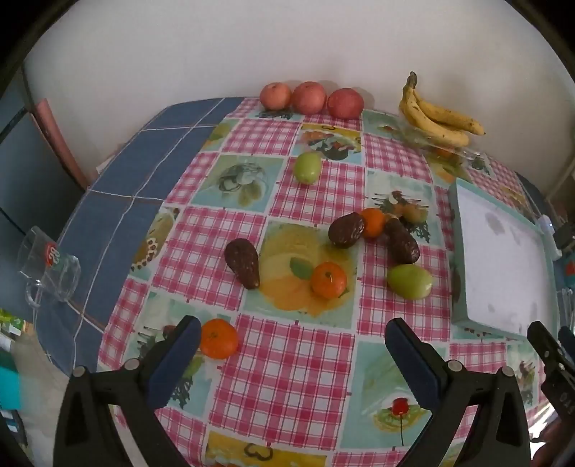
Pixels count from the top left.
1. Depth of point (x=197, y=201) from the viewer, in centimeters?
30cm
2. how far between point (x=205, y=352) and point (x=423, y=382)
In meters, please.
0.17m
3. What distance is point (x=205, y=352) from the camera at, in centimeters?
17cm
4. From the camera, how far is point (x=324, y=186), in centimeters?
29cm
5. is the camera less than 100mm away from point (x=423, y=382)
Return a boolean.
True
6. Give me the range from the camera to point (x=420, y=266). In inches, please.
9in
